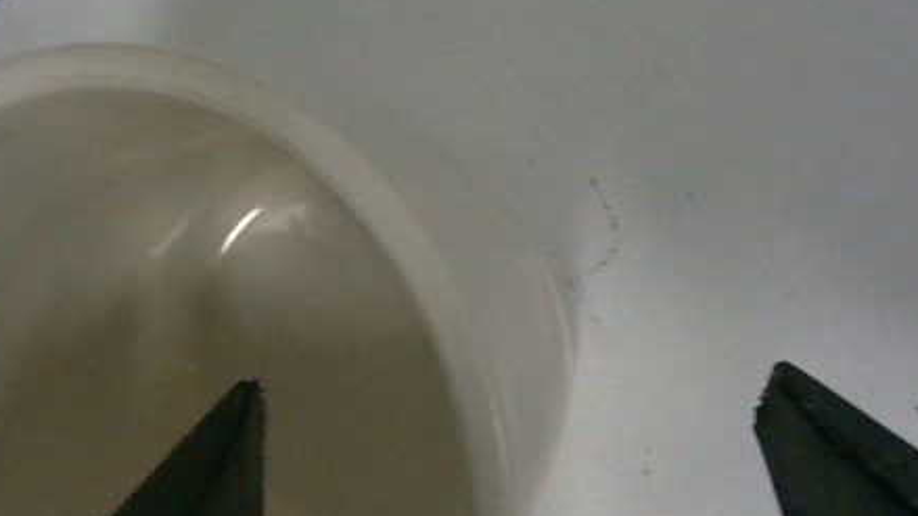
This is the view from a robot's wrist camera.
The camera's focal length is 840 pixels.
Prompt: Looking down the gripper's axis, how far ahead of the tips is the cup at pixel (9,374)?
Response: 2.6cm or so.

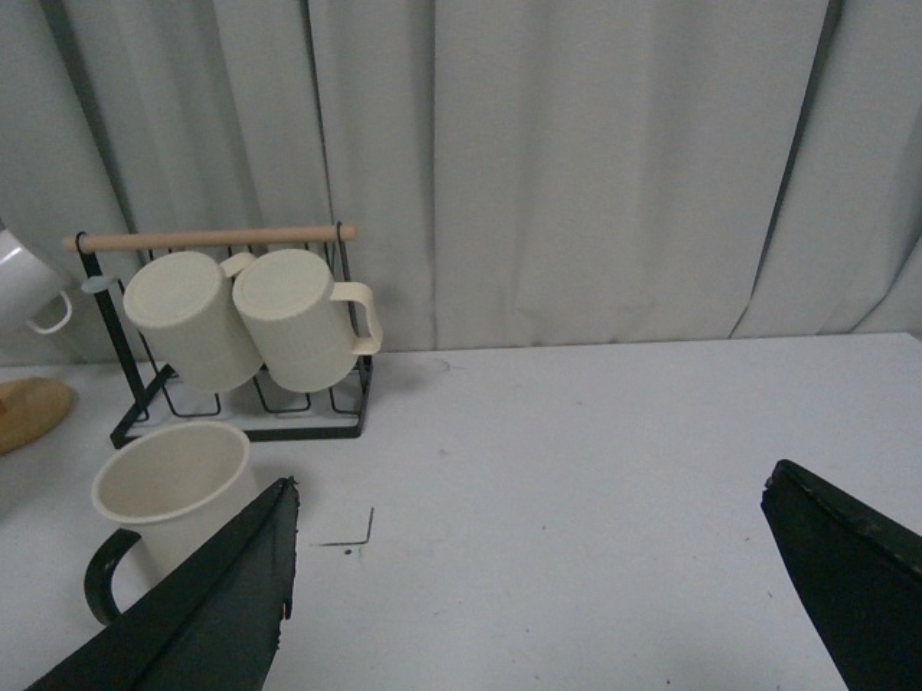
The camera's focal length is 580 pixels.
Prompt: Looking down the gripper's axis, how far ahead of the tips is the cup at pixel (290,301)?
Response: 30.6cm or so.

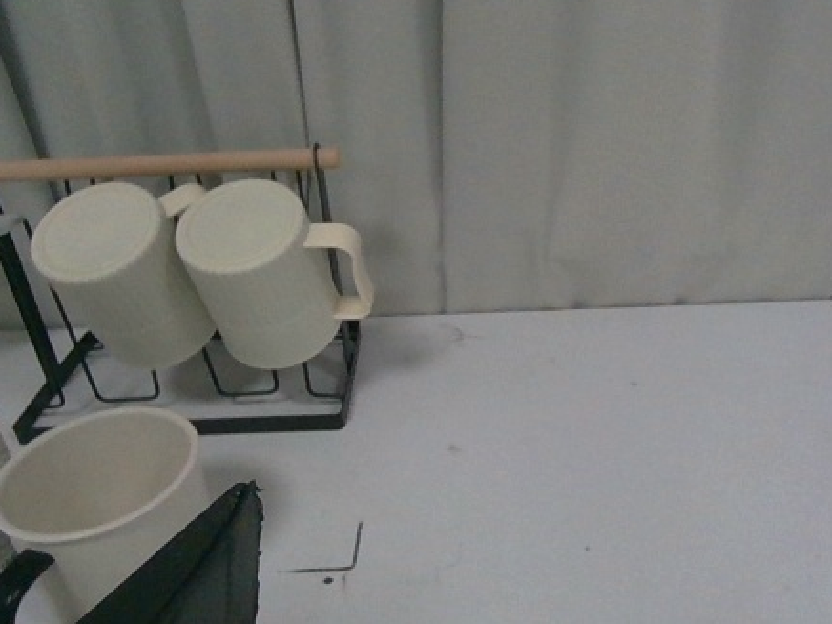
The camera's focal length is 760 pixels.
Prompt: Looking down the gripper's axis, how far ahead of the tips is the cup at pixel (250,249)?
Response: 30.7cm or so.

